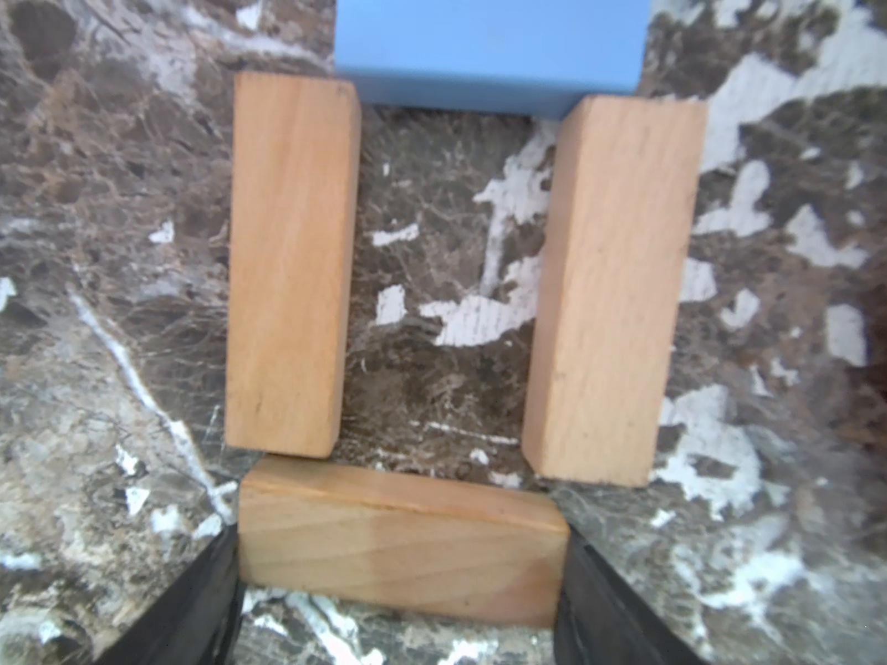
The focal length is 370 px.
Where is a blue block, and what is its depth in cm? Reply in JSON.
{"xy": [496, 56], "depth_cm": 7.3}
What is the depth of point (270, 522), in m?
0.085
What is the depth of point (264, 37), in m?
0.088
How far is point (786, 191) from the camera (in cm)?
8.8
